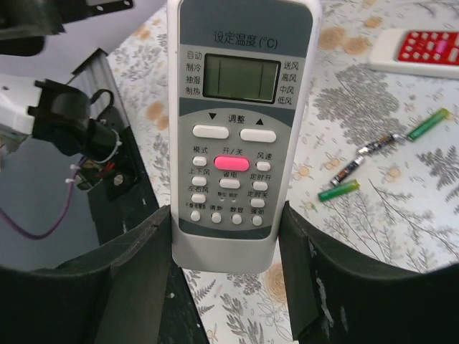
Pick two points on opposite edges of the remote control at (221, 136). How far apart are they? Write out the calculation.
Actual size ≈ 5.0 cm
Endpoints: (170, 136), (297, 136)
Apparent size = 297 - 170 = 127 px
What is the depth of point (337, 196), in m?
0.31
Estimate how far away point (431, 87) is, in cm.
30.3
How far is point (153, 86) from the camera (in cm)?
52.7
